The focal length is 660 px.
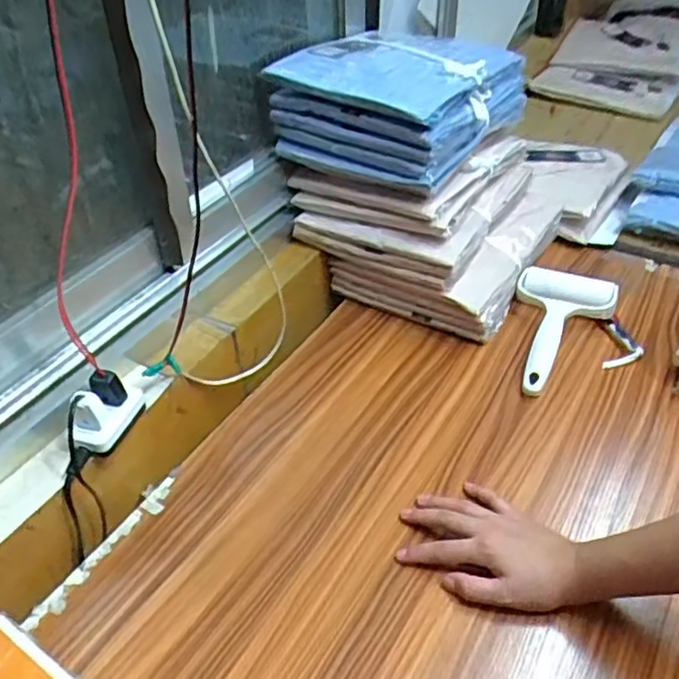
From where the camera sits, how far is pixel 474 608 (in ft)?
1.790

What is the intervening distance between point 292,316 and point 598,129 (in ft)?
2.542

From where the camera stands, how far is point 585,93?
1326mm

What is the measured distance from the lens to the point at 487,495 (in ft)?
2.003

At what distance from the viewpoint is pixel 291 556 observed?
23.33 inches

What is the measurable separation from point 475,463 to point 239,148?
1.510ft

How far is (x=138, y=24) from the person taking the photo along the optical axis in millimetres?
519

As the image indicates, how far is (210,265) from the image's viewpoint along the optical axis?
0.738 metres

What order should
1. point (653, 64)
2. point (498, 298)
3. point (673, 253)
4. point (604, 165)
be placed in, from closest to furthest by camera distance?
point (498, 298) < point (673, 253) < point (604, 165) < point (653, 64)

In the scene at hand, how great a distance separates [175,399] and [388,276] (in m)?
0.288

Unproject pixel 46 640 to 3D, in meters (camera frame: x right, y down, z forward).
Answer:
(-0.239, 0.246, 0.538)

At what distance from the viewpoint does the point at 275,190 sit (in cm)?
84.0

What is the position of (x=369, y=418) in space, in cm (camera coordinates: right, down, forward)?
(3.3, 8.5, 70.8)

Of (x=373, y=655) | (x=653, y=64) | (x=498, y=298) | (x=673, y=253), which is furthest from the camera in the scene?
(x=653, y=64)

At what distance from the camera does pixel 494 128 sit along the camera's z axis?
82.8cm

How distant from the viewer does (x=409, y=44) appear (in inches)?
31.24

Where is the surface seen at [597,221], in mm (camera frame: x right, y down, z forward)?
(368, -169, 942)

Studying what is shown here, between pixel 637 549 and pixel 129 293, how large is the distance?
51.9 centimetres

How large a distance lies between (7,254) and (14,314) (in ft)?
0.180

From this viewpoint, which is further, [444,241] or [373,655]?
[444,241]

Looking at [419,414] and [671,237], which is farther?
[671,237]

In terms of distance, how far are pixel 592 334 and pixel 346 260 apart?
0.309m

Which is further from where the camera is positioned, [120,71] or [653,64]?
[653,64]
